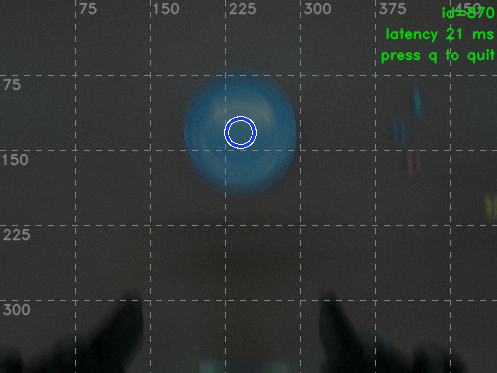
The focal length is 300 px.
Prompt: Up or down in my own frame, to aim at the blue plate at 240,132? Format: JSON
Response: {"value": "up"}

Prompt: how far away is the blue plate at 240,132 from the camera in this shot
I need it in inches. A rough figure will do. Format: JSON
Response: {"value_in": 21}

